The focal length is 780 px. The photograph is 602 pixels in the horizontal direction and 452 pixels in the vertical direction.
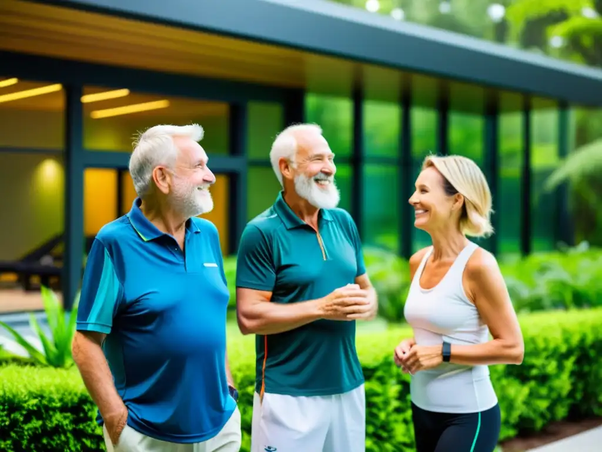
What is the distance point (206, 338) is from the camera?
2.71 meters

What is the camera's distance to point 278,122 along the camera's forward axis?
12.4 m

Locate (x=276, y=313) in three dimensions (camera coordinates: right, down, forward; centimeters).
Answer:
(-10, 35, 316)

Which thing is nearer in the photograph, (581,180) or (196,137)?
(196,137)

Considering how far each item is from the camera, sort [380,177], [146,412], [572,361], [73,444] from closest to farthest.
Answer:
[146,412] → [73,444] → [572,361] → [380,177]

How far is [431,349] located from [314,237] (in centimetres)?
67

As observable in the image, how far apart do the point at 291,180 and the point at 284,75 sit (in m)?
7.97

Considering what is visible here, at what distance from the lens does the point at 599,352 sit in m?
7.48

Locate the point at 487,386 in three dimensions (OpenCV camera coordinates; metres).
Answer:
(0.78, 0.68, 3.29)

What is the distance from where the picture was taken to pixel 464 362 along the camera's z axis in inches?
125

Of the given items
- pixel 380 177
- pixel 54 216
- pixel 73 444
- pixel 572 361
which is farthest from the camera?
pixel 380 177

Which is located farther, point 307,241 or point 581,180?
point 581,180

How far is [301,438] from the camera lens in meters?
3.19

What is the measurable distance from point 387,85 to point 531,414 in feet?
20.9

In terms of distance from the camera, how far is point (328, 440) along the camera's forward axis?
3.32 meters

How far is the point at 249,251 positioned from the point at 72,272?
7043 mm

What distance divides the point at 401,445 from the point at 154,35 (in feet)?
16.1

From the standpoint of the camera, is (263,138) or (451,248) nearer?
(451,248)

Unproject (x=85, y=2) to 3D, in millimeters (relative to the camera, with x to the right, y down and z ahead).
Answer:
(-1818, -1882, 6598)

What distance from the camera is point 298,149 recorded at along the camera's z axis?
3.34 meters

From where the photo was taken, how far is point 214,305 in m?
2.77

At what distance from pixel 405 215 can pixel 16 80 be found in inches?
303

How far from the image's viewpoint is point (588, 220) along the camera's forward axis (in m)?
25.4
